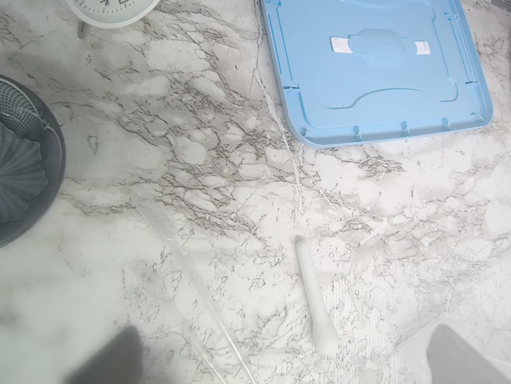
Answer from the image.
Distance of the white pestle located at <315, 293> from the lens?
28.2 centimetres.
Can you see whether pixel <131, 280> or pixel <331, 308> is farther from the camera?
Pixel <331, 308>.
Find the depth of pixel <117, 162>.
26.8 centimetres.
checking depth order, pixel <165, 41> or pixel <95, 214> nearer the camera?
Pixel <95, 214>.
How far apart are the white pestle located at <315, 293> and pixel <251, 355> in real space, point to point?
7.8 centimetres.
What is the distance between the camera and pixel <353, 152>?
33.5 centimetres.
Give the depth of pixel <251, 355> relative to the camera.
27.0 centimetres.
